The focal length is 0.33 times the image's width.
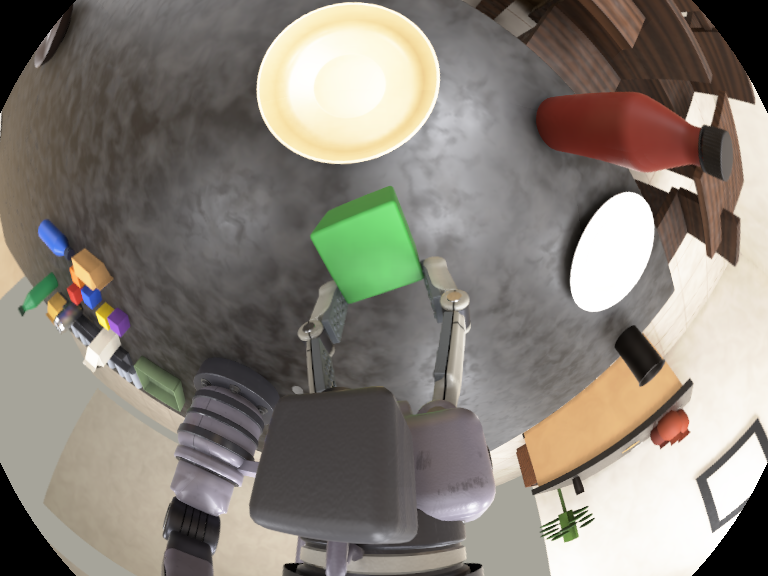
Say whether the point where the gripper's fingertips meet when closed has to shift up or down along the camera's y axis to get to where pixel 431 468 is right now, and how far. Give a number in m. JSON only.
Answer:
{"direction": "down", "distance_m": 0.033}

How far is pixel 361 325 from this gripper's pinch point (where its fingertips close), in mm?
256

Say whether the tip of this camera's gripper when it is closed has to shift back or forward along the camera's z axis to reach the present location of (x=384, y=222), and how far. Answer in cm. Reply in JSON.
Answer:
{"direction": "back", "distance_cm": 1.8}

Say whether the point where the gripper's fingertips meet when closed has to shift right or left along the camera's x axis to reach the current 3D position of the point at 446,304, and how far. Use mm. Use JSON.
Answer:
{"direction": "right", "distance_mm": 25}

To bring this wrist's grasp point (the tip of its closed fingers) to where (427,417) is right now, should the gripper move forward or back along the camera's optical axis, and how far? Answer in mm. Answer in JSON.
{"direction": "back", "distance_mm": 77}

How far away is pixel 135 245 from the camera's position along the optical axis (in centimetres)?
29.3

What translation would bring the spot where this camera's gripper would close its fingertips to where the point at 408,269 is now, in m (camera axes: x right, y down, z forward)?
(0.012, -0.013, -0.005)

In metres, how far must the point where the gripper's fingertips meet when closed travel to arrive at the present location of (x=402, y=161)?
0.19

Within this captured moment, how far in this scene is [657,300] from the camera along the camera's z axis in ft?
1.18

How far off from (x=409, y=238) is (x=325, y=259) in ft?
0.14

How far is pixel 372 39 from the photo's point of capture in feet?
0.55

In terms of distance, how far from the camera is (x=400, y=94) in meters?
0.20

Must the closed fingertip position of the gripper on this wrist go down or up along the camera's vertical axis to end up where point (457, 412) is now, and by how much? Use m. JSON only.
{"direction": "down", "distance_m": 0.025}

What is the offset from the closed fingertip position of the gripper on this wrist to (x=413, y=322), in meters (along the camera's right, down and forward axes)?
(0.044, 0.048, 0.245)

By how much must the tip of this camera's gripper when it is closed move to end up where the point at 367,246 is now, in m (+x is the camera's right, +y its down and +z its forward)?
(-0.007, -0.023, -0.011)

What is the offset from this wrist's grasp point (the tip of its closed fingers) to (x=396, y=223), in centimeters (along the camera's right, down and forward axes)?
(0.6, -3.3, -1.7)

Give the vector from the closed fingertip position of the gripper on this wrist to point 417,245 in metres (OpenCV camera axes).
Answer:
(0.042, -0.056, 0.178)

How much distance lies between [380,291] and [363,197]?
56 mm

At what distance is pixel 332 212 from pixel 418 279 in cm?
6.2

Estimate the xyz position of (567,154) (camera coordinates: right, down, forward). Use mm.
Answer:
(233, -169, 232)
